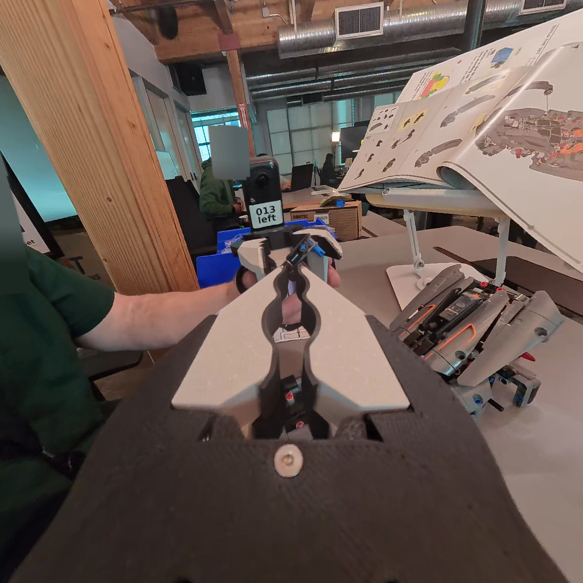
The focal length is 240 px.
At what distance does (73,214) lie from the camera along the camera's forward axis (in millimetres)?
2401

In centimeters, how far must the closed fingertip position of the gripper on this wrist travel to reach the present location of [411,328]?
17.5

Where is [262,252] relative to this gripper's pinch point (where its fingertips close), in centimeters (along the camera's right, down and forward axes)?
(-2.3, -1.5, 3.8)

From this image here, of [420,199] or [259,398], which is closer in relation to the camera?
[259,398]

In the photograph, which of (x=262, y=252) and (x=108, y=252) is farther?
(x=108, y=252)

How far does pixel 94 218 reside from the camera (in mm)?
619

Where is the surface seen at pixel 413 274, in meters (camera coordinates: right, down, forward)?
(0.255, -0.035, 0.512)

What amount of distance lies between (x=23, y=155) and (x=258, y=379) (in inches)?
128.98

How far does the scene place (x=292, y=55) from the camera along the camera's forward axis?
390.5 centimetres

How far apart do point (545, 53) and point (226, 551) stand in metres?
0.55

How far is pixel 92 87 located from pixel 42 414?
0.61m

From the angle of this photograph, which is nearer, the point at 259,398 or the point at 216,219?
the point at 259,398

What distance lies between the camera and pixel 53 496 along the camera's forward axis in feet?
0.86

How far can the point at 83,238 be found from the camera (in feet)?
7.68

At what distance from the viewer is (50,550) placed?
41 millimetres

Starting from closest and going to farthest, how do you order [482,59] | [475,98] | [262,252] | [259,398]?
1. [259,398]
2. [262,252]
3. [475,98]
4. [482,59]

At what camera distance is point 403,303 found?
1.394 ft

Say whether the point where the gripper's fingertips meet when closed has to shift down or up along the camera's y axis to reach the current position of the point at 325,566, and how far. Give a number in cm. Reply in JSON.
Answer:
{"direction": "down", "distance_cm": 5.7}

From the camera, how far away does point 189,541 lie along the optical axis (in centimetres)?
4.0

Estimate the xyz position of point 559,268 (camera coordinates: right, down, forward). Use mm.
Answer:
(512, -43, 467)

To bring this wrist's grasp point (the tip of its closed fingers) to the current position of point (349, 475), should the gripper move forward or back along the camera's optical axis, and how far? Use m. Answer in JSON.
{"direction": "back", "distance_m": 0.105}

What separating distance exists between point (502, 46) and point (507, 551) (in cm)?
63.8

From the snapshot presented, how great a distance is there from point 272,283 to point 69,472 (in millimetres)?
374

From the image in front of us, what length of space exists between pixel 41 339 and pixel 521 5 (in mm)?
6472

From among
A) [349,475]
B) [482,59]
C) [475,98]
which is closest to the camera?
[349,475]

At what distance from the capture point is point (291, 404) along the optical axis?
0.24 metres

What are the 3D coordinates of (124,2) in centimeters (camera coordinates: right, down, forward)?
(-216.8, -374.1, 316.7)
